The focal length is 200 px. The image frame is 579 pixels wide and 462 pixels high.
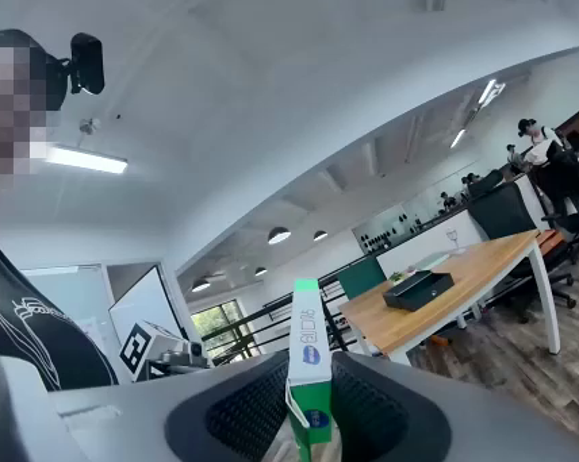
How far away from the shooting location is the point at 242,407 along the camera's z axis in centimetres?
6.3

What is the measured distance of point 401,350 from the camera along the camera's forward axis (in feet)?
1.82

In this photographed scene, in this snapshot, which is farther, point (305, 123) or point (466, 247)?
point (305, 123)

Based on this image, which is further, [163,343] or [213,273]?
[213,273]

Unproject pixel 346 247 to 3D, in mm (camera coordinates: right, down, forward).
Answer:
(1928, 554, 6663)

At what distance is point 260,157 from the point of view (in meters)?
2.55

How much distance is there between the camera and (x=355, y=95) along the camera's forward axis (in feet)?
6.84

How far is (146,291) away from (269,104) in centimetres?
259.9

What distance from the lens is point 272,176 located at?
7.977ft

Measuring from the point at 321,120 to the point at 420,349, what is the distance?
2.61 meters

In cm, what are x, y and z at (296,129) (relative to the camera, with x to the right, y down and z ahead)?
(7.0, -123.4, 237.0)

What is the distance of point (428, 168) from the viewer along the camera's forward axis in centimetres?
550.3

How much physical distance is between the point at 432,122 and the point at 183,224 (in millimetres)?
5801

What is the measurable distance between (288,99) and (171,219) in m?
2.58

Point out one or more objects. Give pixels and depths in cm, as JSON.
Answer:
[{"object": "box", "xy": [306, 345], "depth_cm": 10.3}]

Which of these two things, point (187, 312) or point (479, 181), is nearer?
point (479, 181)

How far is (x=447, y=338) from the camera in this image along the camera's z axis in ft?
4.39

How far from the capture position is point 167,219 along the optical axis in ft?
10.88
